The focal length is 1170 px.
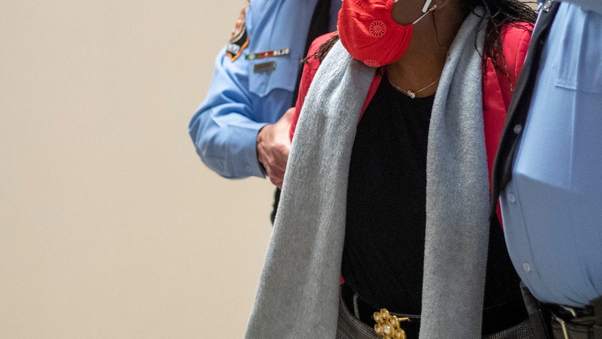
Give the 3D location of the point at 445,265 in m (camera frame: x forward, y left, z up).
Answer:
(1.82, -0.23, -0.15)

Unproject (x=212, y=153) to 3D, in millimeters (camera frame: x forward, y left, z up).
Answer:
(2464, 183, 33)

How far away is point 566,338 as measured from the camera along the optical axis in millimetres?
1613

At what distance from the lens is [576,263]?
1543 mm

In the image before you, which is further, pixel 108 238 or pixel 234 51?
pixel 108 238

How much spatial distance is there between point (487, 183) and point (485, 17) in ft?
1.03

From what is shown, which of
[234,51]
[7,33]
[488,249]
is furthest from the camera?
[7,33]

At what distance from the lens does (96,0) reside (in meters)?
3.71

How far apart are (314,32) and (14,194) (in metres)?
1.61

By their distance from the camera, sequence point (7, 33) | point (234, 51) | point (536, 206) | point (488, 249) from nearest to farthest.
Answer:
point (536, 206), point (488, 249), point (234, 51), point (7, 33)

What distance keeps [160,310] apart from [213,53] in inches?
33.4

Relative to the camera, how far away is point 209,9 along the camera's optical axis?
3.76 meters

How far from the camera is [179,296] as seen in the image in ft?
12.6

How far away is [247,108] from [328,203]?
0.64 meters

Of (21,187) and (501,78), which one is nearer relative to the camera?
(501,78)

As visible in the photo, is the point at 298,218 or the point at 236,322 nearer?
the point at 298,218

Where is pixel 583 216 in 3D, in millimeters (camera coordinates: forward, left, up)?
(1507, -370, -61)

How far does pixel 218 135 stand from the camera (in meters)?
2.45

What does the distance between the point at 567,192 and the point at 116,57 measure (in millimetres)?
2445

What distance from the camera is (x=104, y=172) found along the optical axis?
12.4 feet

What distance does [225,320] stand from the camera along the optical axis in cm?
387

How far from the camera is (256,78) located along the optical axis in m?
2.55

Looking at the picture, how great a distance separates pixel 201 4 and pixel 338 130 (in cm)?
188
